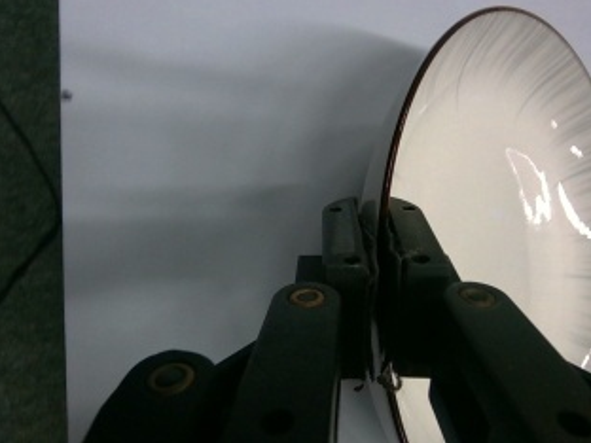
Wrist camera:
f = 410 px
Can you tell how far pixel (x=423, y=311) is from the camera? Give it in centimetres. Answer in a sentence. The camera is 7.5 centimetres from pixel (x=423, y=311).
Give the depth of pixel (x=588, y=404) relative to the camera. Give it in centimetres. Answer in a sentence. It's 4.6 centimetres away.
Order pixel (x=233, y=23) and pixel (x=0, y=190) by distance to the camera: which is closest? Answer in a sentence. It's pixel (x=233, y=23).
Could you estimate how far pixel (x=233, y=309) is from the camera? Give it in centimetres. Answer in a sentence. I'd estimate 12.9 centimetres.
